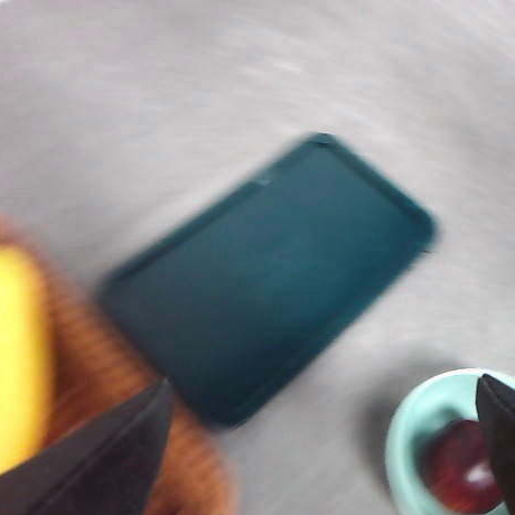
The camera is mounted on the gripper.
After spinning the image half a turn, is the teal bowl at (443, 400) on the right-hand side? no
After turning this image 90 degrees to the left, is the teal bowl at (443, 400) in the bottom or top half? top
